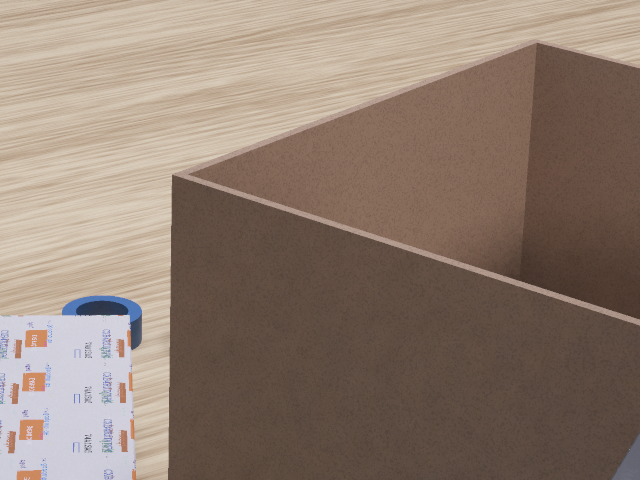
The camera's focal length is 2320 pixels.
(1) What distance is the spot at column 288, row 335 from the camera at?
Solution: It's about 1.04 m away.
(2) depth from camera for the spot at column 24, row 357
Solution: I'd say 1.24 m.
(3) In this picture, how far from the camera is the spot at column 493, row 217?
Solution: 1.29 m, roughly.
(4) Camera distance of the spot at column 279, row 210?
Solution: Somewhere near 1.03 m.
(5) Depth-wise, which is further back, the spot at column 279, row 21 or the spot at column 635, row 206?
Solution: The spot at column 279, row 21 is deeper.
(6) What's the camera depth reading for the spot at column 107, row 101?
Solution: I'd estimate 1.84 m.
